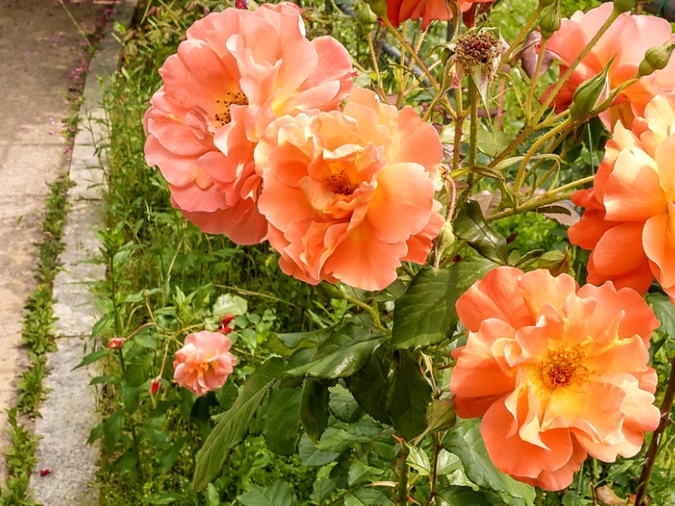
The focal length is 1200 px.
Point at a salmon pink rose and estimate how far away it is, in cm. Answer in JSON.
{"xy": [237, 107], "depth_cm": 50.8}
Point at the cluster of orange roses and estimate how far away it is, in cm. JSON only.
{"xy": [386, 179], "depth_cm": 48.6}
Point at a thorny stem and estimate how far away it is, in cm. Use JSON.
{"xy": [652, 448], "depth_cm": 70.3}
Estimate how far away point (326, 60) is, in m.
0.543
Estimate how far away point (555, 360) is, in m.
0.465
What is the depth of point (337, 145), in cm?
48.5
